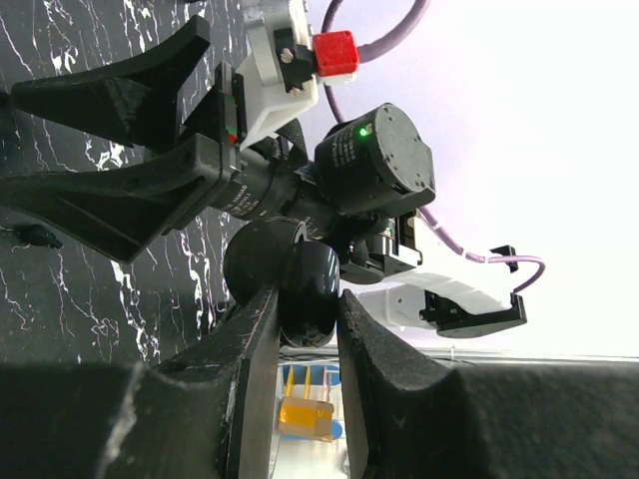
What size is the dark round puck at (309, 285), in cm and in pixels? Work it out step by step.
Physical span ≈ 3.8 cm
Endpoints: (309, 240), (309, 346)
Apparent span = 346 - 240 = 106 px
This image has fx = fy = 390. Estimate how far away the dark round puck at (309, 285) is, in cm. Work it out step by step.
Depth = focal length × physical span / apparent span = 390 × 3.8 / 106 = 14.0 cm
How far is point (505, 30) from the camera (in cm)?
72.2
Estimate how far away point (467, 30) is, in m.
0.731
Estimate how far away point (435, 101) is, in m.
0.780
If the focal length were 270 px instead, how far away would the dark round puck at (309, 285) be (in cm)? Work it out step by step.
Depth = focal length × physical span / apparent span = 270 × 3.8 / 106 = 9.7 cm
